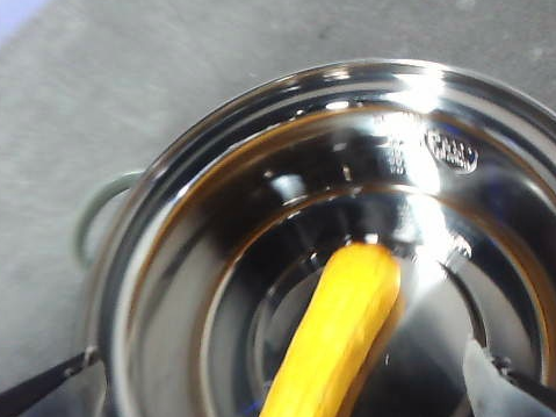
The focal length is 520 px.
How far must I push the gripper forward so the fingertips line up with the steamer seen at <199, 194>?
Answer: 5.9 inches.
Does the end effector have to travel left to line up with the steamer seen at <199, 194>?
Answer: Yes.
